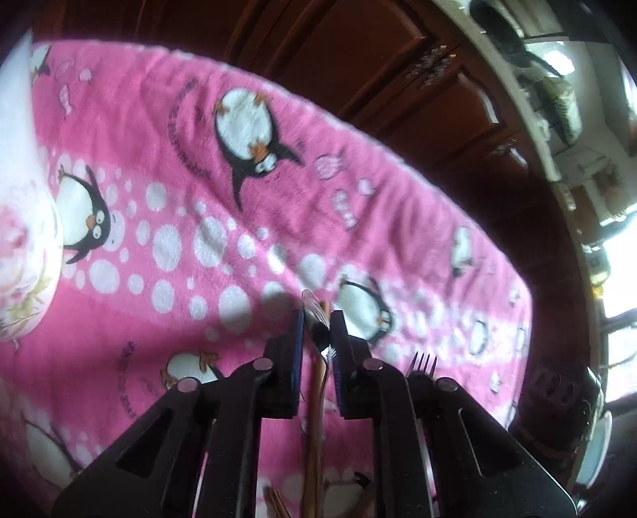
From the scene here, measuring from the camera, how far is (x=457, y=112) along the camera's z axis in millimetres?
573

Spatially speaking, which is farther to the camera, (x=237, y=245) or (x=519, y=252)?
(x=519, y=252)

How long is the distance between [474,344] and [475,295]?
0.209ft

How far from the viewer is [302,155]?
0.399ft

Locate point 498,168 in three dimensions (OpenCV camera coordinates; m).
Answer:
(0.739, -0.370, 0.733)

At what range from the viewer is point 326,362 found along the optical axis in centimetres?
13.7

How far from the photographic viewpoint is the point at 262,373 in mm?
76

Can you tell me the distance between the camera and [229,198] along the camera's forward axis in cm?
11.7

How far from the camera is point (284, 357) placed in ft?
0.294

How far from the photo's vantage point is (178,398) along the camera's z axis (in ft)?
0.198

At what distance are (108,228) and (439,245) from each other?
0.222 metres

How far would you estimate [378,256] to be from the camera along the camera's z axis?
163 millimetres

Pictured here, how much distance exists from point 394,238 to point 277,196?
0.085 metres

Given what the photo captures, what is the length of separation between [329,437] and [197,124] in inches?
7.60

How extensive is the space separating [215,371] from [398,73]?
2.463ft

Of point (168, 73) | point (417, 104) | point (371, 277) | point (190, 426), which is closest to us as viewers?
point (190, 426)

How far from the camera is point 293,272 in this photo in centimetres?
14.1

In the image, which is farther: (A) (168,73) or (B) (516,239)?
(B) (516,239)

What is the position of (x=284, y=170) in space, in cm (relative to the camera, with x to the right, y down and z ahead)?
(-1.6, -4.7, 12.1)

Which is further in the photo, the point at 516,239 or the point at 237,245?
the point at 516,239

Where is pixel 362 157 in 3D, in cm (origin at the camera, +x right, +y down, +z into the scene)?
(2.8, -6.1, 13.5)

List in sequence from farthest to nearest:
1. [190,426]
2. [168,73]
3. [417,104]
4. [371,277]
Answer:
[417,104]
[371,277]
[168,73]
[190,426]

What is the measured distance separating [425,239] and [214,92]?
6.62 inches
